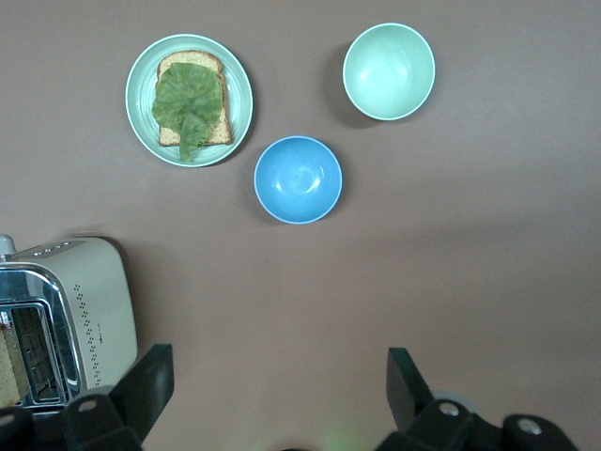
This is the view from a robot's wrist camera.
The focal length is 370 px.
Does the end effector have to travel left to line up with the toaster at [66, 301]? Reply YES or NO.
YES
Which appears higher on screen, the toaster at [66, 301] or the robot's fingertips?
the toaster at [66, 301]
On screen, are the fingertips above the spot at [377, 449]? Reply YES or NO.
YES
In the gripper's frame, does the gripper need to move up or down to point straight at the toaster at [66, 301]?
down
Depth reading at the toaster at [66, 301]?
473 millimeters
